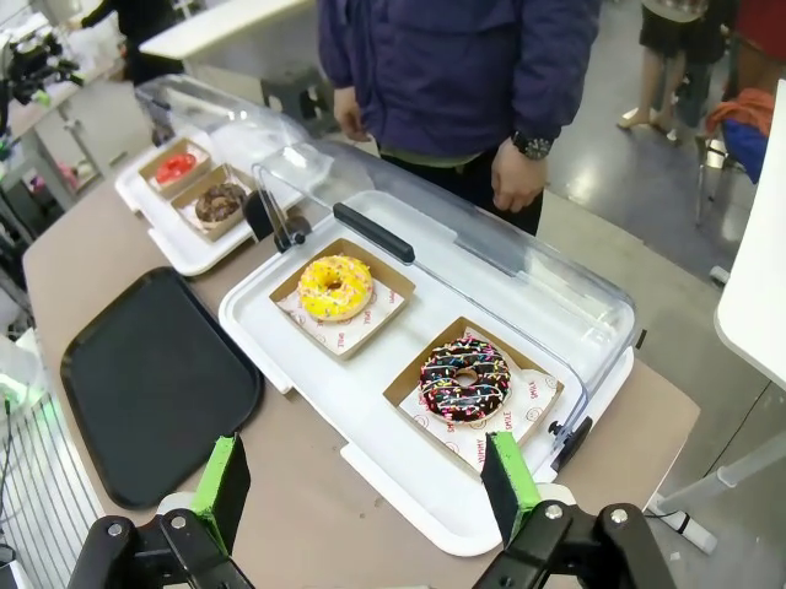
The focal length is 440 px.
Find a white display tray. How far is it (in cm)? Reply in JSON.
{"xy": [426, 485], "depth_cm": 41.6}
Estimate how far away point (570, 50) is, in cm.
45.6
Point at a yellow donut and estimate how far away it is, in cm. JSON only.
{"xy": [337, 285], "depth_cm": 56.4}
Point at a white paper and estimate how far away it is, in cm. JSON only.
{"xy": [533, 389], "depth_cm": 44.3}
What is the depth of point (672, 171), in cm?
177.5
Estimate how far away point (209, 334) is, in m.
0.582
